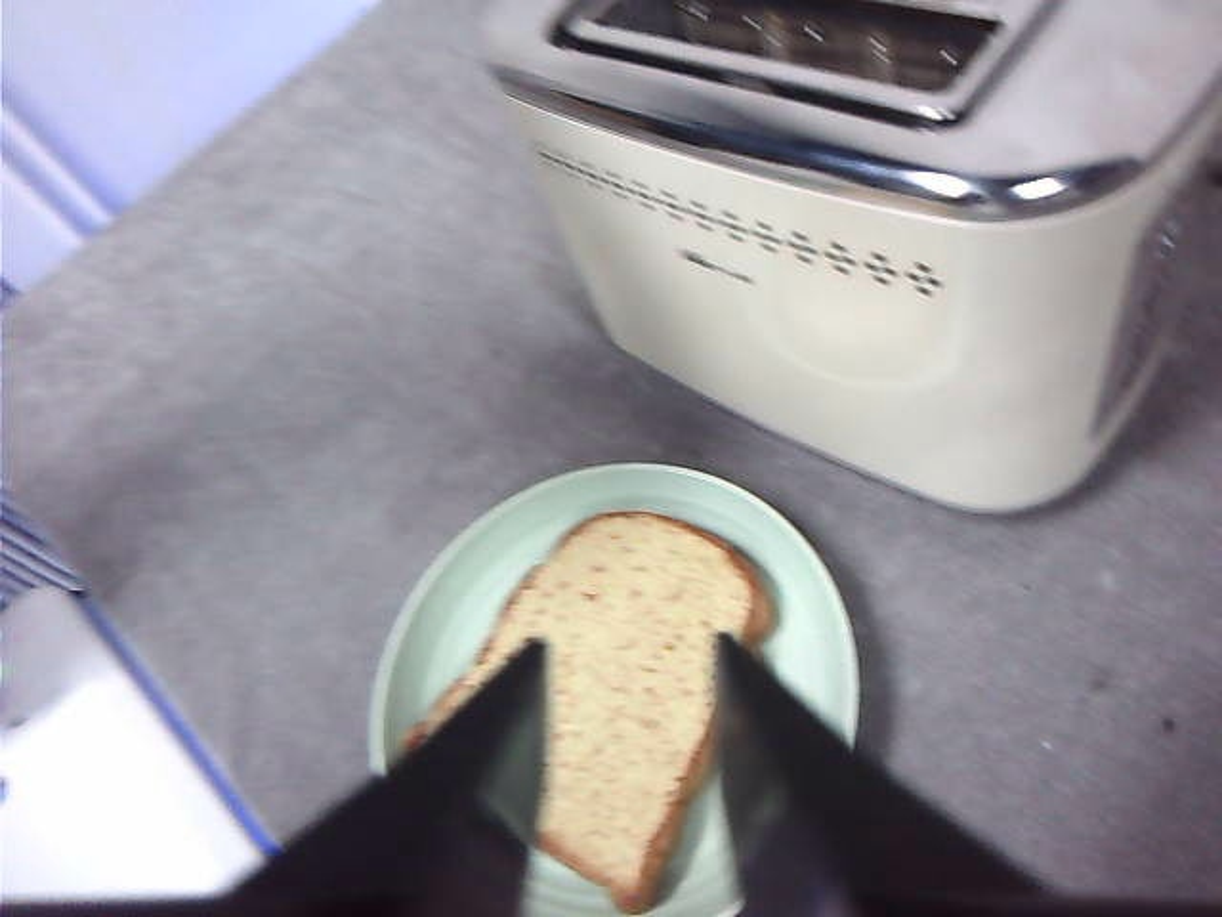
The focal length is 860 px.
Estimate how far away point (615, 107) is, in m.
0.287
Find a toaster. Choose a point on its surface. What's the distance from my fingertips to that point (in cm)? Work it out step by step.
Where the fingertips would meet: at (633, 662), depth ≈ 12.3 cm
Toaster: at (892, 224), depth ≈ 24.5 cm
Forward = object depth - fingertip depth = 24.5 - 12.3 = 12.2 cm
Right of the fingertips ≈ 7.4 cm
Down from the fingertips ≈ -9.5 cm
Total distance = √(forward² + right² + down²) = √(12.2² + 7.4² + (-9.5)²) = 17.1 cm
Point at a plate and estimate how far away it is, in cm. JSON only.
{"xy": [447, 616], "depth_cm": 39.4}
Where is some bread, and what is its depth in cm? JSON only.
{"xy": [634, 593], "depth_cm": 36.3}
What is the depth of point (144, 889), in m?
0.375
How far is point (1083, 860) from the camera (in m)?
0.287
